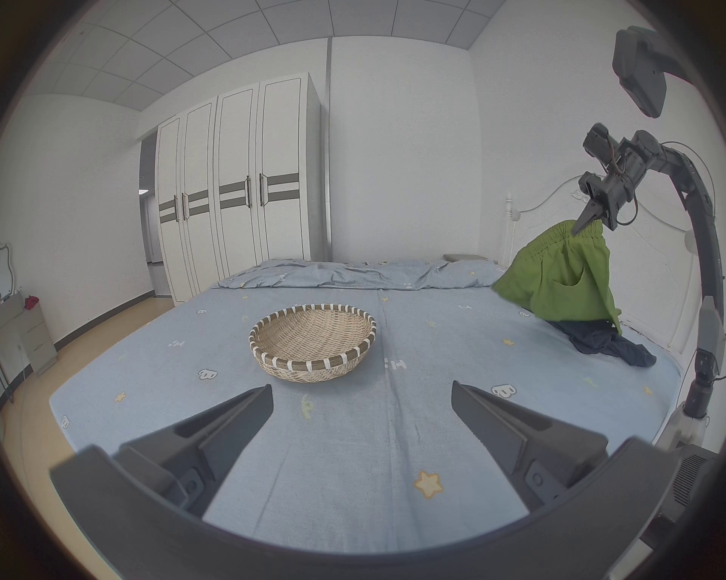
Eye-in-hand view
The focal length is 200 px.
**For this image, is the camera closer to the spot at pixel (398, 234) or not, when compared with the spot at pixel (205, 180)? Yes or no?**
No

**Can you tell how far the spot at pixel (221, 175) is from the camera?**
117.7 centimetres

**How far does the spot at pixel (442, 279) lie from the point of view of this shot?**
90.7 centimetres

